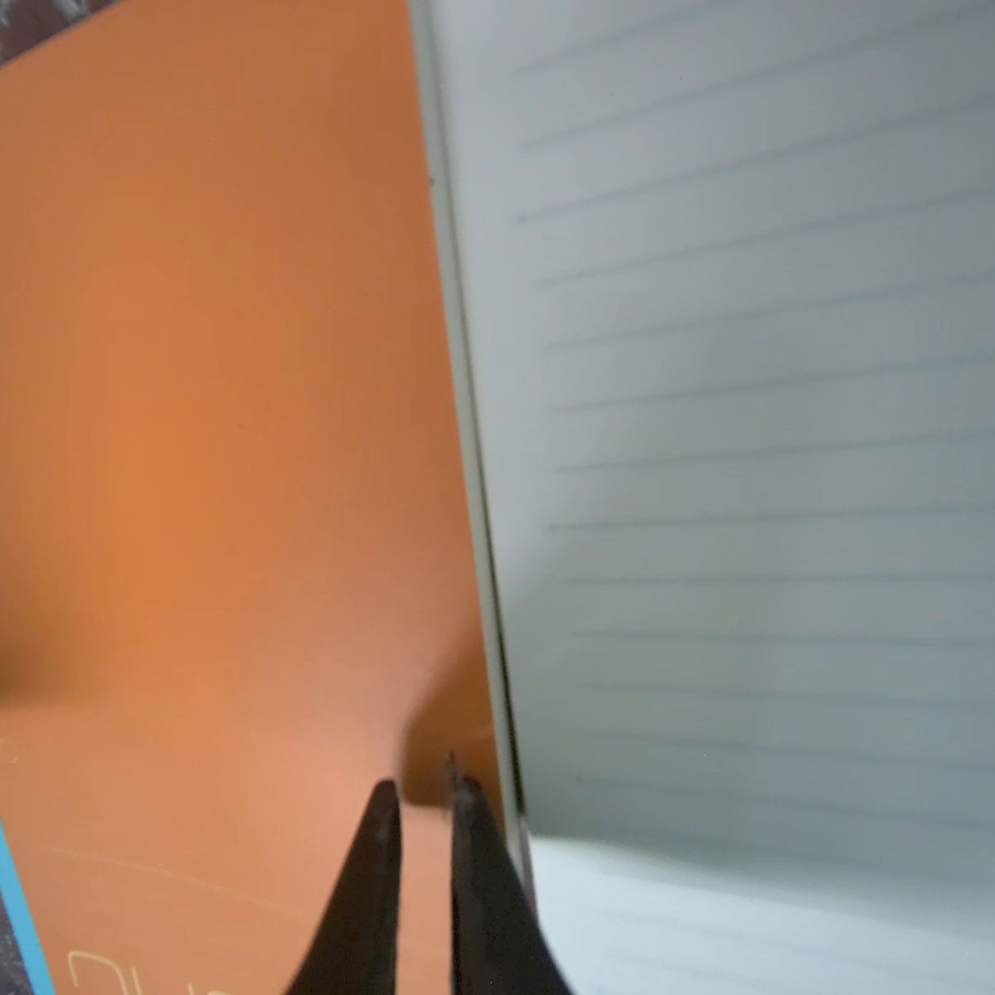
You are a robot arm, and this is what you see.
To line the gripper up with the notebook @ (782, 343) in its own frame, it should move 4.3 cm to the right and 7.3 cm up.
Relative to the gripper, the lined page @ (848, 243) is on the right.
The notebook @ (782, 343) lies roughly 8.4 cm from the fingertips.
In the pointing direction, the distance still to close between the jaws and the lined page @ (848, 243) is 0.6 cm.
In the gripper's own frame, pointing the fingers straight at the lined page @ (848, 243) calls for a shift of 4.7 cm to the right and 8.3 cm up.
